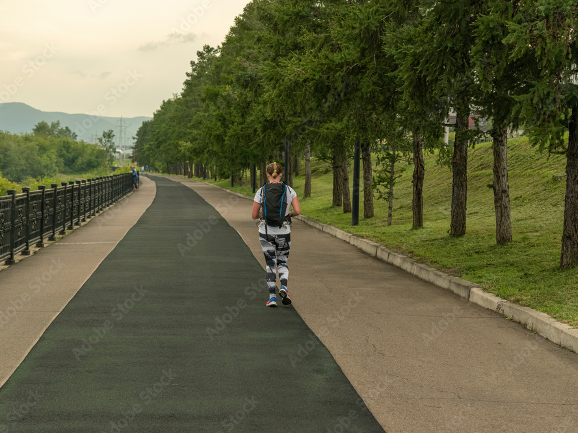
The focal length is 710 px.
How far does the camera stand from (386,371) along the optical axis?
20.8 feet

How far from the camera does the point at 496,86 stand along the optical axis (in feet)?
36.7

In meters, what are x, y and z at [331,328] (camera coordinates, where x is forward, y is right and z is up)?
(8.11, 0.49, -1.29)

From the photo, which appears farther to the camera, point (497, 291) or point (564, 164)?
point (564, 164)

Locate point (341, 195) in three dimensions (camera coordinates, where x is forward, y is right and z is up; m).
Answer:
(30.13, 2.21, 0.89)

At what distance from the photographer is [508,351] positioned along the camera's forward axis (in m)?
7.26

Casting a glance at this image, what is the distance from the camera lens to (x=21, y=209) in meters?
14.4

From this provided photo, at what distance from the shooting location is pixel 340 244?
18.2 meters

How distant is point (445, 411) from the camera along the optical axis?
5.28m

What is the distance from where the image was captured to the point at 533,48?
32.0ft

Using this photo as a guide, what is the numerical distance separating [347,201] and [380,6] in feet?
40.6

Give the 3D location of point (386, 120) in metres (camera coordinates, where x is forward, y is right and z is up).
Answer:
(17.82, 2.45, 2.42)

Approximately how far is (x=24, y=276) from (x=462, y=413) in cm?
879

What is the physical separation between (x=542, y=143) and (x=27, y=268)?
29.9 ft

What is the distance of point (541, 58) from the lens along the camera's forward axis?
9.94 metres

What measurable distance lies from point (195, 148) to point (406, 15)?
5093cm

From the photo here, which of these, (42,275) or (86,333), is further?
(42,275)

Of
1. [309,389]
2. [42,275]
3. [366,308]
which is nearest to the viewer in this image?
[309,389]

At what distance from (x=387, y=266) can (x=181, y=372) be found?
27.8ft

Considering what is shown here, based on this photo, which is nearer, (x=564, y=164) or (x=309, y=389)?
(x=309, y=389)

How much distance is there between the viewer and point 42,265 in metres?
13.3

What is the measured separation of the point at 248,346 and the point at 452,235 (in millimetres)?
10103

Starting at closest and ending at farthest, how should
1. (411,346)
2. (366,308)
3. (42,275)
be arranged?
1. (411,346)
2. (366,308)
3. (42,275)
